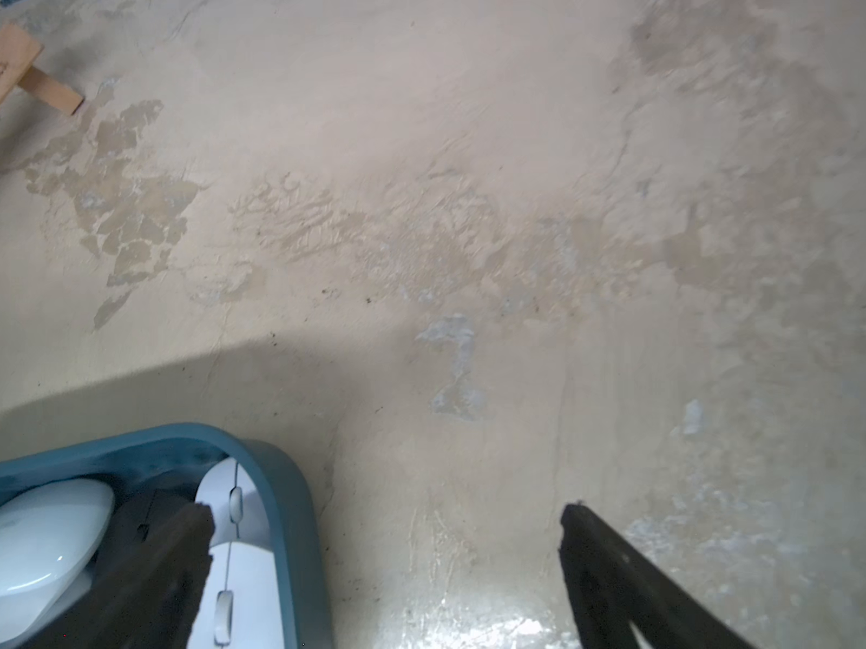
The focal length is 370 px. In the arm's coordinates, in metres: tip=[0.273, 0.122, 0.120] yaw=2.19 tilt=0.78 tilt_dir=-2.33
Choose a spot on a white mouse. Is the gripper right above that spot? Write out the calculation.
White mouse: pixel (7, 571)
Where the gripper would land: (424, 484)
Error right in the picture ~ -0.186 m
Error up in the picture ~ -0.034 m
Picture right, in the arm's axes = (cos(yaw), sin(yaw)) = (cos(2.19), sin(2.19)) = (-0.580, 0.814)
Picture up, in the arm's axes = (-sin(yaw), cos(yaw)) = (-0.814, -0.580)
Move = error right * picture right + error up * picture up = -0.186 * (-0.580, 0.814) + (-0.034) * (-0.814, -0.580) = (0.136, -0.132) m
Goal = tip + move = (0.273, 0.122) + (0.136, -0.132) = (0.409, -0.010) m
Length of the move = sqrt(0.136**2 + (-0.132)**2) = 0.190 m
Lined up (within 0.02 m)? 0.190 >= 0.02, so no
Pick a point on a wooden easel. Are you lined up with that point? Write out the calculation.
Wooden easel: pixel (4, 57)
Where the gripper would land: (424, 484)
Error right in the picture ~ -0.279 m
Error up in the picture ~ 0.256 m
Picture right, in the arm's axes = (cos(yaw), sin(yaw)) = (cos(2.19), sin(2.19)) = (-0.580, 0.814)
Picture up, in the arm's axes = (-sin(yaw), cos(yaw)) = (-0.814, -0.580)
Move = error right * picture right + error up * picture up = -0.279 * (-0.580, 0.814) + 0.256 * (-0.814, -0.580) = (-0.047, -0.376) m
Goal = tip + move = (0.273, 0.122) + (-0.047, -0.376) = (0.226, -0.254) m
Length of the move = sqrt((-0.047)**2 + (-0.376)**2) = 0.379 m
Lined up (within 0.02 m)? 0.379 >= 0.02, so no
